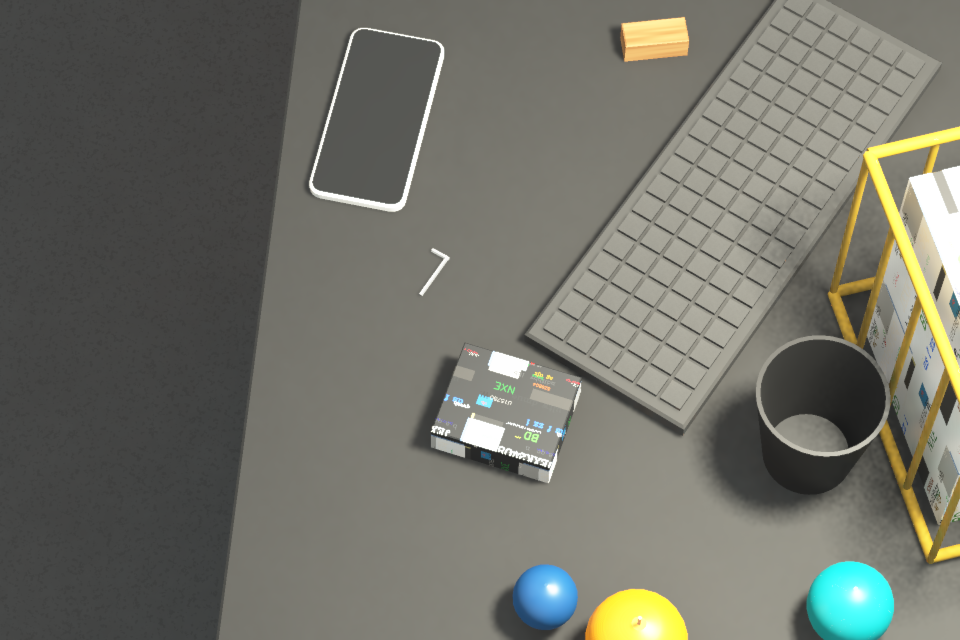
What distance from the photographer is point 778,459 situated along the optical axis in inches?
71.13

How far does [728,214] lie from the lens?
6.333 feet

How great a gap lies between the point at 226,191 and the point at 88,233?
145 millimetres

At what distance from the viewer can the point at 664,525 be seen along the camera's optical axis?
183.8 cm

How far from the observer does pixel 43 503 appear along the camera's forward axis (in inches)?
102.43

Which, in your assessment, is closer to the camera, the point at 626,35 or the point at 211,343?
the point at 626,35

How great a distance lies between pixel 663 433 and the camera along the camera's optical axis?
1.87 m

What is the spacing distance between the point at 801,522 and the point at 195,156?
111.0 centimetres

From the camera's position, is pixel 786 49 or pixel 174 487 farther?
pixel 174 487

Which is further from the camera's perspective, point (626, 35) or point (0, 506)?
point (0, 506)

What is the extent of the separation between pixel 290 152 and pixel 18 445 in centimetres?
76.6

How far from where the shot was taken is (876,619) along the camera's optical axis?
175.9cm

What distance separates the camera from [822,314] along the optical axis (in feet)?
6.28

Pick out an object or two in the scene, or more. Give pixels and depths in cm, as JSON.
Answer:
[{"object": "ball", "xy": [545, 597], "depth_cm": 177.0}, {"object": "block", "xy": [654, 39], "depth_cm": 199.4}]

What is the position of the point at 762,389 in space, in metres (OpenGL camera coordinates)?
(0.186, -0.046, -1.797)

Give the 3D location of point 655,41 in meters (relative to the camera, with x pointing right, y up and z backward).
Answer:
(0.128, 0.203, -1.993)

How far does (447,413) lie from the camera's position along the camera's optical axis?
1.85m

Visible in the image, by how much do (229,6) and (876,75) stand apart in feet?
3.44
